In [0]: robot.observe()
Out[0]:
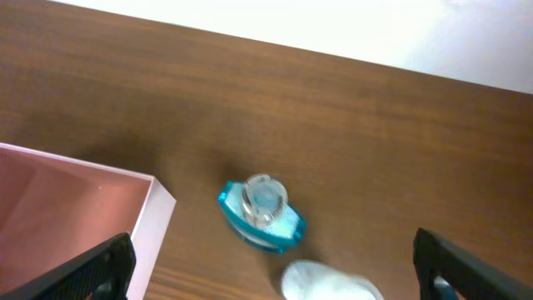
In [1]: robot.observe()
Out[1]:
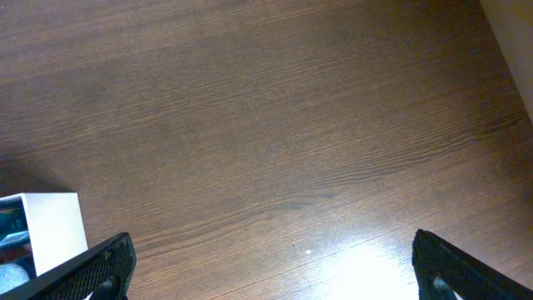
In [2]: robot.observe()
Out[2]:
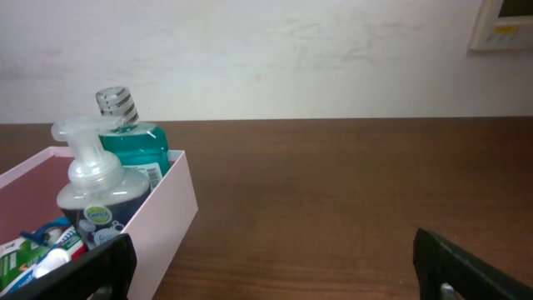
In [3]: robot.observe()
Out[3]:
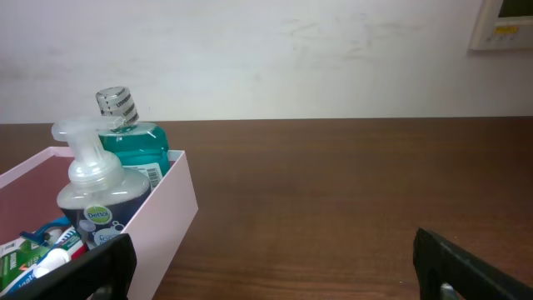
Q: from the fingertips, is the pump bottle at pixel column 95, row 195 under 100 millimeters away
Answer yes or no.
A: no
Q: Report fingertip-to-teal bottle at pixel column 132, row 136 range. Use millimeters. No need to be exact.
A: 228 millimeters
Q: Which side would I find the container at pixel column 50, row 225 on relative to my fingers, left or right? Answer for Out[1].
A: left
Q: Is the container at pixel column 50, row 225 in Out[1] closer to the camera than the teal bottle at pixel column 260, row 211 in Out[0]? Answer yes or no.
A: no
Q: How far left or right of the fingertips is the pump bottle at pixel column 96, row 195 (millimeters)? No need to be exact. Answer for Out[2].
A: 154 millimeters left
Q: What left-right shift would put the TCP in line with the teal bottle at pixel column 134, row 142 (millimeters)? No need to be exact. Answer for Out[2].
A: 134 millimeters left
